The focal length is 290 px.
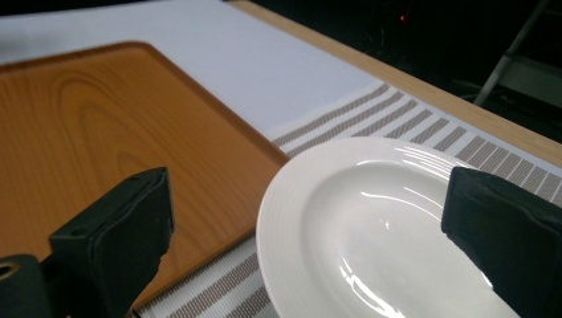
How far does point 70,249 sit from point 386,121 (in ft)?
1.156

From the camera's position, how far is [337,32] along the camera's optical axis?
175.5 cm

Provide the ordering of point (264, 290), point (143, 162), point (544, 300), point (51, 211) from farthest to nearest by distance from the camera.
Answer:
point (143, 162)
point (51, 211)
point (264, 290)
point (544, 300)

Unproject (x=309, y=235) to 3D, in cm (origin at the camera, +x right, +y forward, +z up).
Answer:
(2.1, 20.8, -5.5)

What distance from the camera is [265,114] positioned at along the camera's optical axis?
0.346 metres

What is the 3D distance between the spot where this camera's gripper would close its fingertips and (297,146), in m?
0.196

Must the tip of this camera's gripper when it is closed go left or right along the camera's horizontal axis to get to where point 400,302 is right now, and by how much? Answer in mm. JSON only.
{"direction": "right", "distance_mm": 71}

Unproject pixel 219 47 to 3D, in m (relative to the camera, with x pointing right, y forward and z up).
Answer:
(-0.101, 0.476, 0.185)

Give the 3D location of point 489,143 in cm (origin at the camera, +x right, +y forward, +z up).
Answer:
(24.7, 33.8, 1.8)

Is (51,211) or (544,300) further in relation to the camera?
(51,211)

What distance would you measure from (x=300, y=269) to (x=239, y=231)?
0.213 feet

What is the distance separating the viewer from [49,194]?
23.3 centimetres

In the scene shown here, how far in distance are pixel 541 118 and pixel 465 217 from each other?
1766 millimetres

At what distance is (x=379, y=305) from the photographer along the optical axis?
188 mm

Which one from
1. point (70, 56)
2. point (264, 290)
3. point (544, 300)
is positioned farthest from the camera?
point (70, 56)

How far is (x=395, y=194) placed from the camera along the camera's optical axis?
0.829ft

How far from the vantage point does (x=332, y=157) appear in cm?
25.2

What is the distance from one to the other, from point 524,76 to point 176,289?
5.659 ft

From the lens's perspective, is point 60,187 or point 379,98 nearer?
point 60,187

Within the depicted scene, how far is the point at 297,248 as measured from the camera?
0.190m

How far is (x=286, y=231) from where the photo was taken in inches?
7.73

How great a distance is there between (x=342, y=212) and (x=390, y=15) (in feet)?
5.931

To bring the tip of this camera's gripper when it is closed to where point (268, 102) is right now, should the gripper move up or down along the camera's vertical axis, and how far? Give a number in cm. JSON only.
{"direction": "up", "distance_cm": 7.8}

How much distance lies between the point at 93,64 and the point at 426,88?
0.501 meters

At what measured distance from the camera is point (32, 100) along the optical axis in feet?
1.055

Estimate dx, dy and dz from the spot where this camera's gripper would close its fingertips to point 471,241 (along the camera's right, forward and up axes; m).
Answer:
(0.045, -0.031, -0.017)

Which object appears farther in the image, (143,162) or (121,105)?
(121,105)
